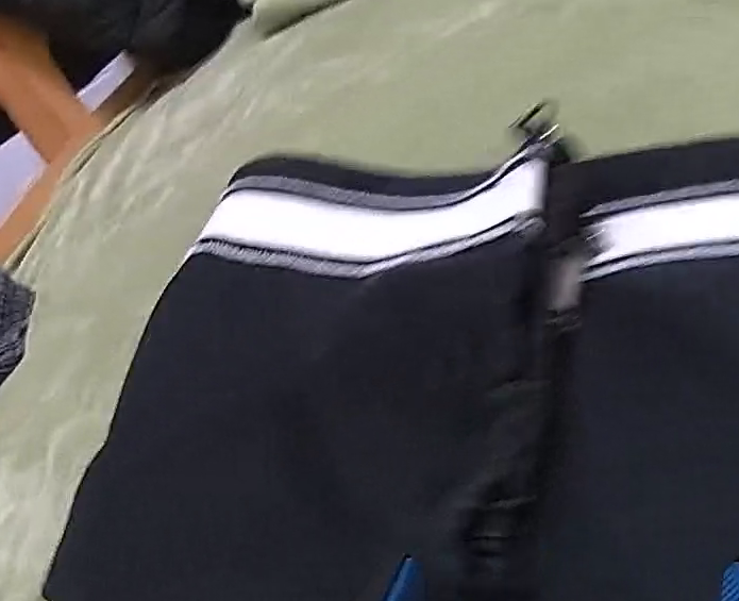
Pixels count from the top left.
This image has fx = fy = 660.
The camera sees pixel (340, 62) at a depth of 631mm.
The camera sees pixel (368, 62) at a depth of 592mm.
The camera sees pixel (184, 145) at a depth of 715mm.
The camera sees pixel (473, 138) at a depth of 393mm.
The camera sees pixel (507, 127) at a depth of 384mm.
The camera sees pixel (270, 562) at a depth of 206mm.
